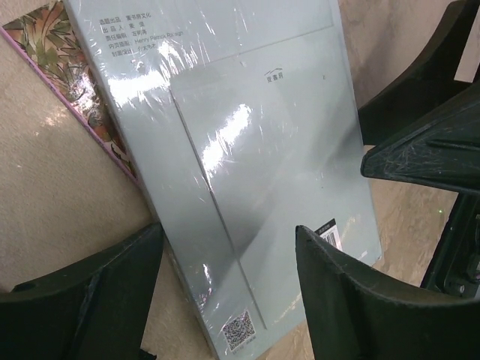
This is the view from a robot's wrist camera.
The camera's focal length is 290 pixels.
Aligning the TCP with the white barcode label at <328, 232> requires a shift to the right.
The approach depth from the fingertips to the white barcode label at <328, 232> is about 2.4 cm.
